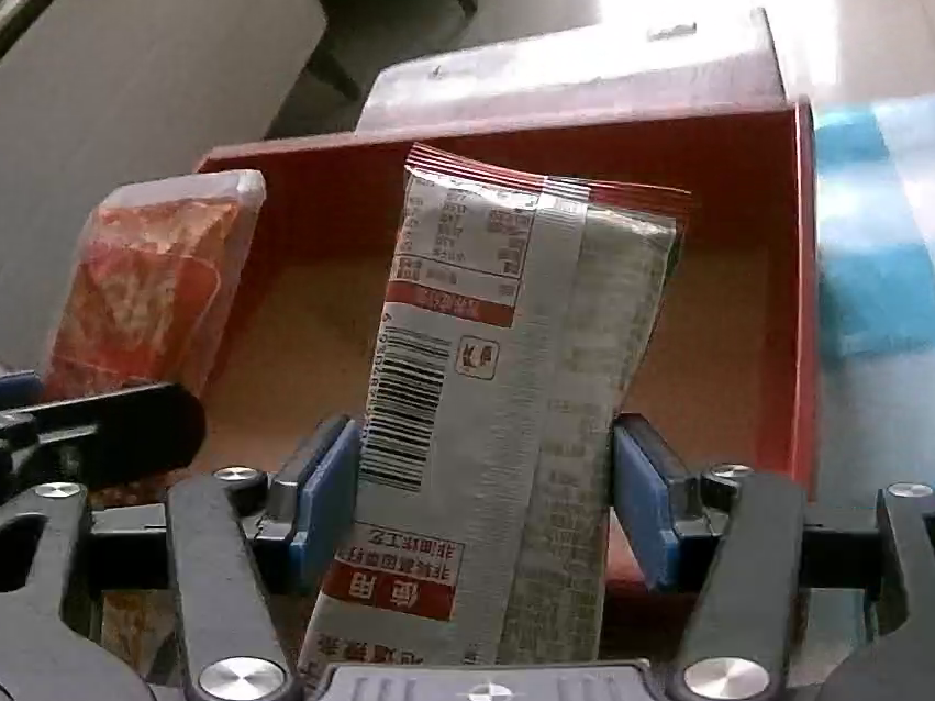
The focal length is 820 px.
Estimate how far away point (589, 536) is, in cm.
12.6
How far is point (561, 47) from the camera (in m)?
0.523
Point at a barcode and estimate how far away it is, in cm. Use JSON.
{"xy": [409, 369], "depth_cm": 13.5}
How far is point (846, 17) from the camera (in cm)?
84.9
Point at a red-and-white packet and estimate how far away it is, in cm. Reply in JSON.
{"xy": [524, 285], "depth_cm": 13.5}
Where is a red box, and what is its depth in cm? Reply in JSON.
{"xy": [725, 379], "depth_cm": 29.0}
